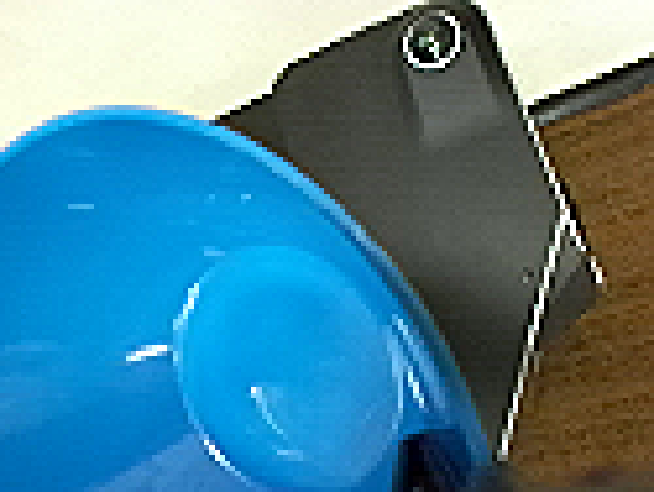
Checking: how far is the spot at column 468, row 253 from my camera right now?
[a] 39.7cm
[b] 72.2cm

a

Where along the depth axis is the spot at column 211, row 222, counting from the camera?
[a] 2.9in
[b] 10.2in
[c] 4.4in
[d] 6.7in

d

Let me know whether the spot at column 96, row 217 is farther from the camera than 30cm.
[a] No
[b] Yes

a

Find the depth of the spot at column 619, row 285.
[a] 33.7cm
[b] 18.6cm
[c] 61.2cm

c

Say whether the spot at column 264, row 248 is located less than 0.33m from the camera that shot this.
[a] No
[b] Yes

b

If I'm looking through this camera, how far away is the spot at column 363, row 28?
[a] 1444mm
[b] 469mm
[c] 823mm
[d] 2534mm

b

